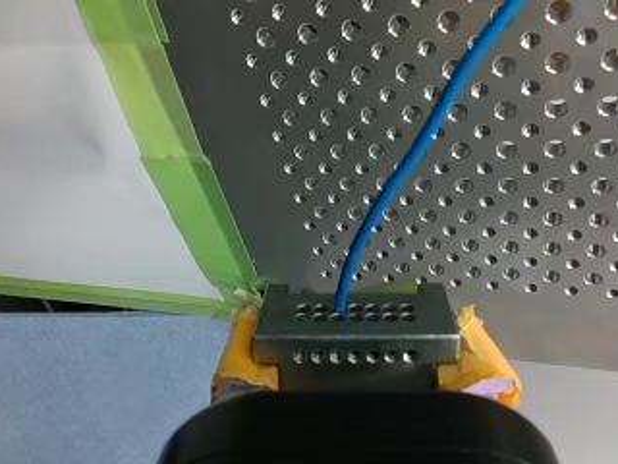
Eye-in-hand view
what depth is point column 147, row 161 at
Roughly 34.6cm
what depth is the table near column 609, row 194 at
Roughly 25.9cm
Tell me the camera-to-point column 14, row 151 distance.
Roughly 38.6cm
